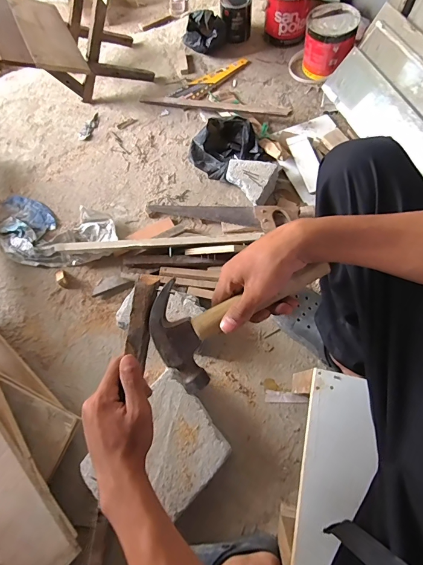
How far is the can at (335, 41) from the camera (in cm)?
109.5
